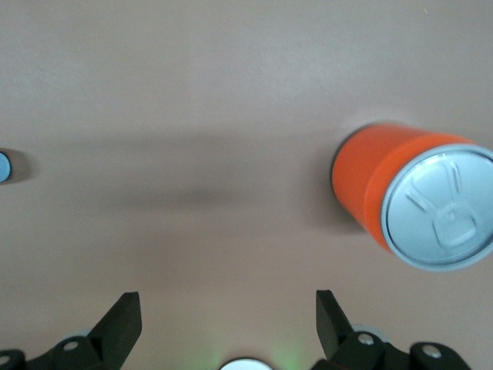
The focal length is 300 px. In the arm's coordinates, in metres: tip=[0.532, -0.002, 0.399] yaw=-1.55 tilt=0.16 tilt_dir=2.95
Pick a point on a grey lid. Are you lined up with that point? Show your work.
Grey lid: at (439, 209)
Where the gripper would land: (247, 159)
Offset right in the picture ≈ 0.243 m
Offset up in the picture ≈ -0.029 m
Picture right, in the arm's axes = (cos(yaw), sin(yaw)) = (cos(-1.55), sin(-1.55)) = (0.021, -1.000)
Picture up, in the arm's axes = (-sin(yaw), cos(yaw)) = (1.000, 0.021)
Move = offset right × picture right + offset up × picture up = 0.243 × (0.021, -1.000) + (-0.029) × (1.000, 0.021) = (-0.024, -0.244) m
Target = tip + move = (0.532, -0.002) + (-0.024, -0.244) = (0.508, -0.246) m
Length of the move = √((-0.024)² + (-0.244)²) = 0.245 m
Lined up (within 0.02 m)? 0.245 ≥ 0.02, so no
